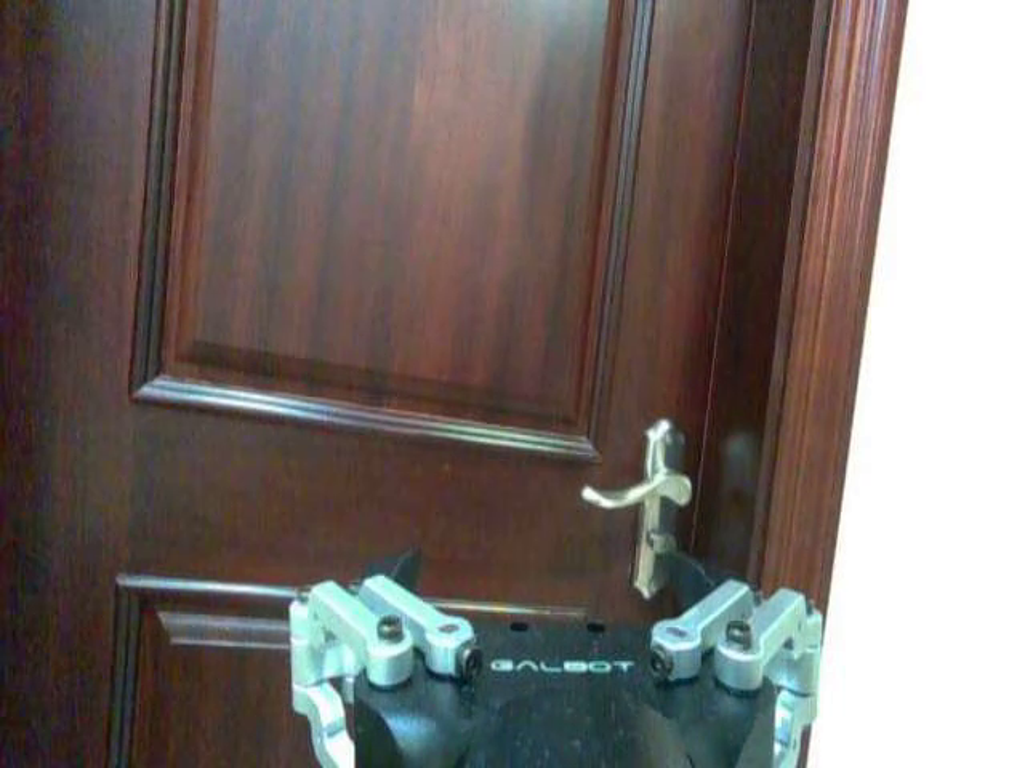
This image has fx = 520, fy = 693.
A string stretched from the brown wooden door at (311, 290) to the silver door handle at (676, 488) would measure 379 millimeters.
